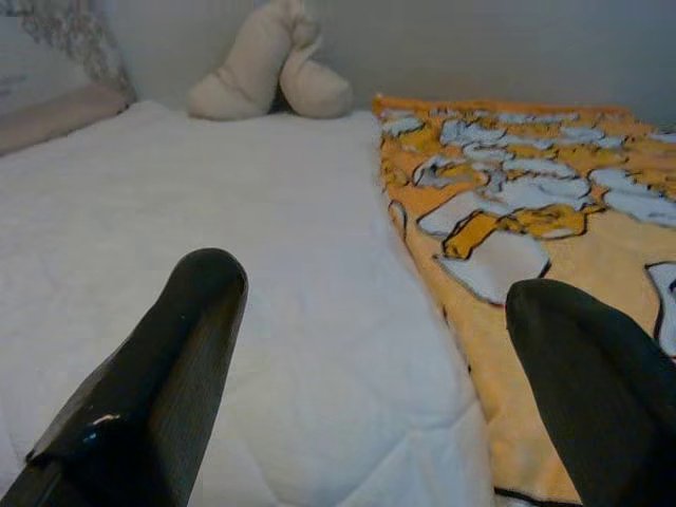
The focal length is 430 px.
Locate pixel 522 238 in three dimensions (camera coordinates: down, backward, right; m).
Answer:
(-0.018, -0.491, 0.209)

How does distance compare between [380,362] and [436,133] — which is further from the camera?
[436,133]

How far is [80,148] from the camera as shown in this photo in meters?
0.957

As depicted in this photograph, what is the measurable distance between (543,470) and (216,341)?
30.3 centimetres

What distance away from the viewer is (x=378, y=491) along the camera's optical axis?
0.309m

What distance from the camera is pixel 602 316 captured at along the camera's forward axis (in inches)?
3.05

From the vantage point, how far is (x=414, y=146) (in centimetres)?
92.9

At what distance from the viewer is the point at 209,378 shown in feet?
0.268

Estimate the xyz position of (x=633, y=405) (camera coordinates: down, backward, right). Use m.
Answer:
(0.022, -0.063, 0.044)

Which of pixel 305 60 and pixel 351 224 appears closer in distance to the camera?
pixel 351 224

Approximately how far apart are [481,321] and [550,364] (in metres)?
0.336

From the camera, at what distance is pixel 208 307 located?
0.081 m

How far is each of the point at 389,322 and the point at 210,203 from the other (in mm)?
403

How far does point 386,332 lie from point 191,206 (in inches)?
16.46

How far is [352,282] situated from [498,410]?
0.214 meters

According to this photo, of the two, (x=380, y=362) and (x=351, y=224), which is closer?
(x=380, y=362)

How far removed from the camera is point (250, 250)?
56.5 centimetres

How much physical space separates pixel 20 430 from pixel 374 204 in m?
0.513

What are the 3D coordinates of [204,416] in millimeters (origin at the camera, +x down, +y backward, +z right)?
(30, -79, -25)

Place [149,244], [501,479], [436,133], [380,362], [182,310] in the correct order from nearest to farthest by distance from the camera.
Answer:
1. [182,310]
2. [501,479]
3. [380,362]
4. [149,244]
5. [436,133]

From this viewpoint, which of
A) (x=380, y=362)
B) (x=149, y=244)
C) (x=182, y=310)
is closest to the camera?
(x=182, y=310)

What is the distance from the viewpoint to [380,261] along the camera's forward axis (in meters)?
0.532

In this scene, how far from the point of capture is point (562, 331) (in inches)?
3.20
